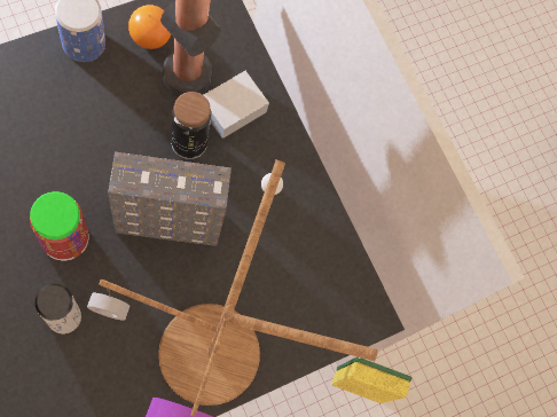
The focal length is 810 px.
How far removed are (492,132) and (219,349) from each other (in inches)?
58.66

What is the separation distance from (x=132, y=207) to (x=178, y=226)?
0.093m

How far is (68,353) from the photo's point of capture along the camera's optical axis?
124.1 cm

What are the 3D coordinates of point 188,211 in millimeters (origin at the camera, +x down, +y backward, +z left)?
(4, -1161, 130)

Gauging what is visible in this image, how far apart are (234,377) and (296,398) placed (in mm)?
933

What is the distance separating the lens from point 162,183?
1131 millimetres

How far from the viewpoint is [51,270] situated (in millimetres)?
1276

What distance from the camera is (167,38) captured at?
1.389m

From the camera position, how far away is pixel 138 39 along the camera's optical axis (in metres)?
1.373

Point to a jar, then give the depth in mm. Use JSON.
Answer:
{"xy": [59, 226], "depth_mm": 1165}

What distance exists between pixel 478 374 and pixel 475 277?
1.104 metres

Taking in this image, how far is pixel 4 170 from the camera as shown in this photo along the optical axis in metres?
1.315

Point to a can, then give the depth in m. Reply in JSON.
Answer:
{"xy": [80, 25], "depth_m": 1.291}

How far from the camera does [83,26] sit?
1.291 m

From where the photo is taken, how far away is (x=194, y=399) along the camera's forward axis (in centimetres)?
123.4

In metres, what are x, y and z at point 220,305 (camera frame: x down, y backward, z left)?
(0.155, -1.286, 0.093)
